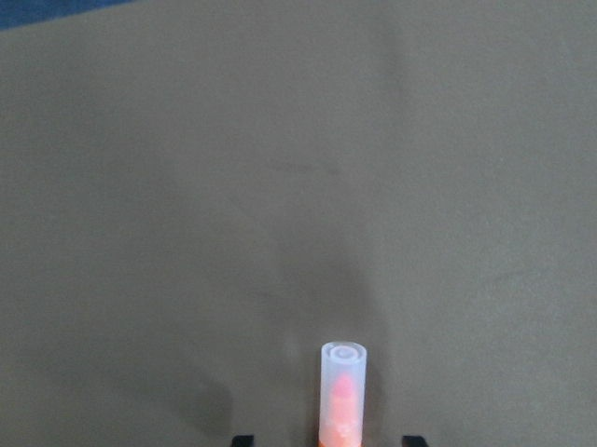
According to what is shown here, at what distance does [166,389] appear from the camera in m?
0.162

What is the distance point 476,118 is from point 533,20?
34 millimetres

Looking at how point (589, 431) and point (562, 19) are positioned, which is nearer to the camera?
point (562, 19)

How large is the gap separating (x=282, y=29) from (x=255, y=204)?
0.056 m

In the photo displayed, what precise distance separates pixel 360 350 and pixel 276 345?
0.100 feet

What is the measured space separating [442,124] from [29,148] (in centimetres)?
13.6

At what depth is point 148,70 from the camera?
0.451ft

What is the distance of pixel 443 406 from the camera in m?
0.164

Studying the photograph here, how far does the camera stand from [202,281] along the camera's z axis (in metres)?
0.153

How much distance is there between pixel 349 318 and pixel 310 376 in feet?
0.090

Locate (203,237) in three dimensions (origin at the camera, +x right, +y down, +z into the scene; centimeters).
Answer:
(-3.3, 0.4, 15.0)

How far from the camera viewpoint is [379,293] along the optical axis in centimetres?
15.4

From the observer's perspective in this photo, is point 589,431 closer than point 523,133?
No

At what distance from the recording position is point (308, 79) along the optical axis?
13.8 centimetres

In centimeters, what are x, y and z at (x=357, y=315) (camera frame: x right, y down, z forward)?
(2.1, 3.2, 15.6)

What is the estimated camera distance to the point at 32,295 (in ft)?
0.503

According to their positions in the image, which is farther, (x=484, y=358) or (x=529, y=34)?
(x=484, y=358)

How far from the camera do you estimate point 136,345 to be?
0.518 feet

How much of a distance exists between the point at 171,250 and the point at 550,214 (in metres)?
0.131

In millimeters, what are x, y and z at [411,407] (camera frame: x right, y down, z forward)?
(43, 69, 165)

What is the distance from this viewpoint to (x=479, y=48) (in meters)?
0.137
